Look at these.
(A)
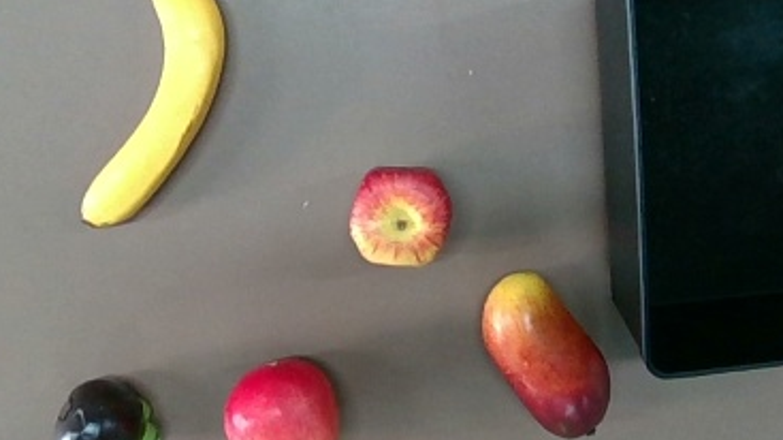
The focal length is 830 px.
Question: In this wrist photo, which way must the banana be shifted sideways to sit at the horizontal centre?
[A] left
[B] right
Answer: [B]

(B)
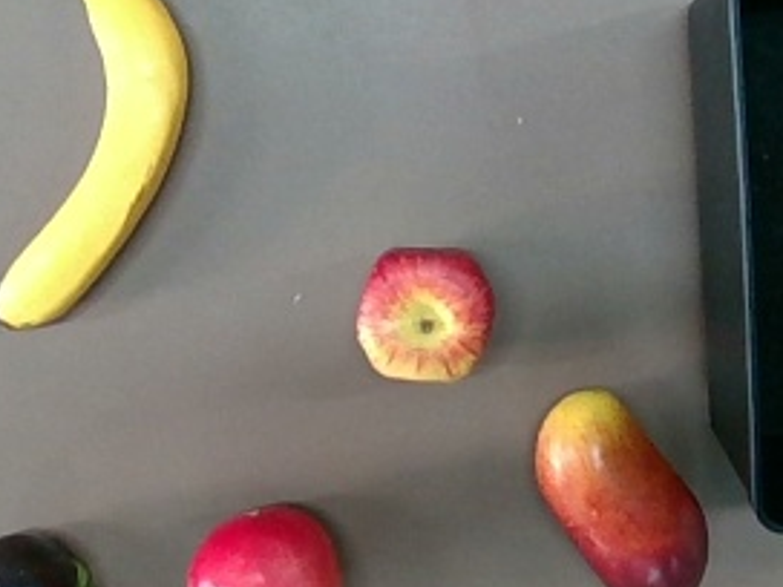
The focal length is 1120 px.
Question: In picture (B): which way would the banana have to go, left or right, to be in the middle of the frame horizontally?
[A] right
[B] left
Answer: [A]

